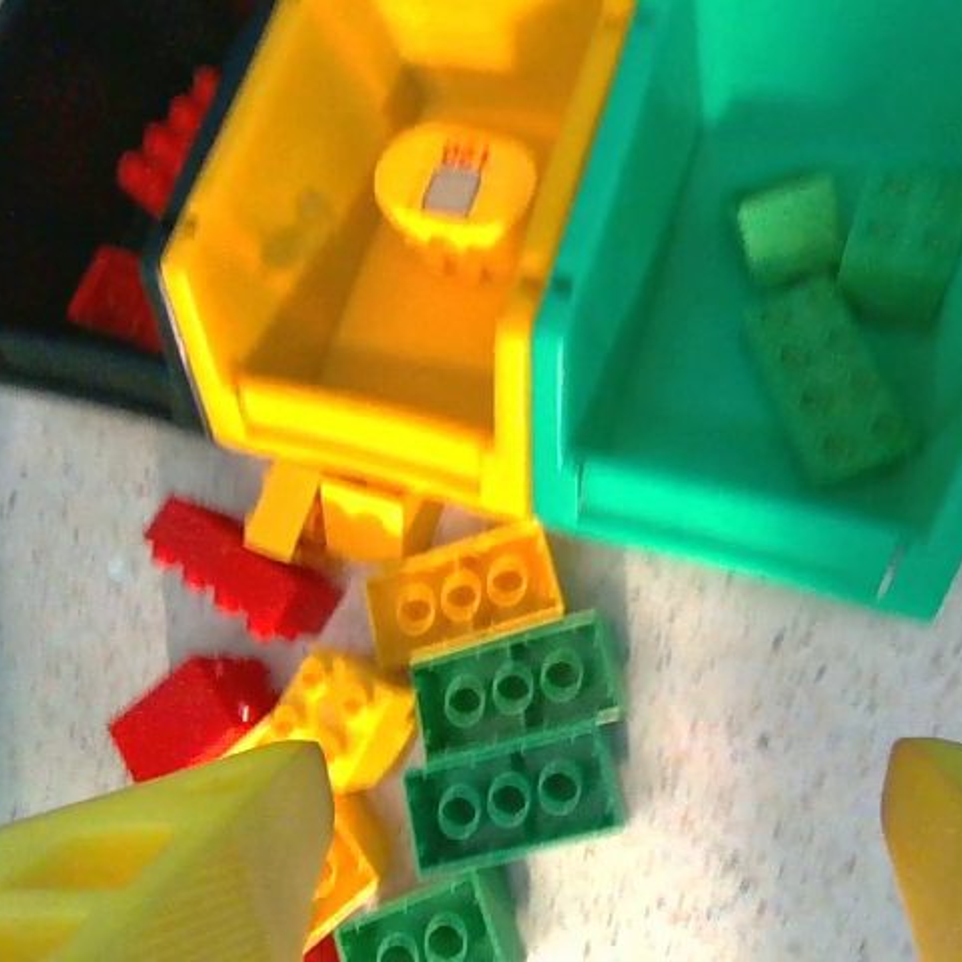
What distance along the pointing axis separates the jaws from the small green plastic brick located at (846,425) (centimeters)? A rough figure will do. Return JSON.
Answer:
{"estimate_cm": 16}
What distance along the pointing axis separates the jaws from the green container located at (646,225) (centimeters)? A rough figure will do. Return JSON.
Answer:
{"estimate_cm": 20}
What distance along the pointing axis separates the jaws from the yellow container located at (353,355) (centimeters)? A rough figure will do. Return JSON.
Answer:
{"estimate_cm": 23}
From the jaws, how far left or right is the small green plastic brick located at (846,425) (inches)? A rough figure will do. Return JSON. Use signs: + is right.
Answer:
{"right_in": 3}
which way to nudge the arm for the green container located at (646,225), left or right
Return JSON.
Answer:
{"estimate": "right"}
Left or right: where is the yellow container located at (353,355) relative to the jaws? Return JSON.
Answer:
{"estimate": "left"}
